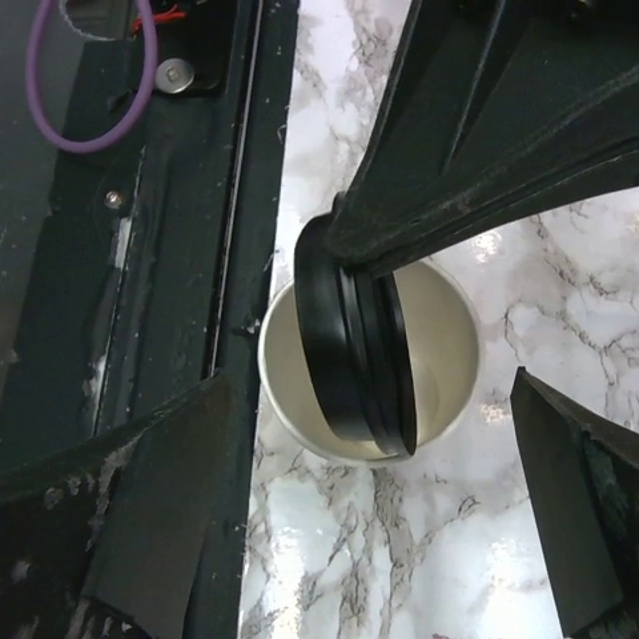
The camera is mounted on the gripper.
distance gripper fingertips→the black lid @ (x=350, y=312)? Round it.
1 in.
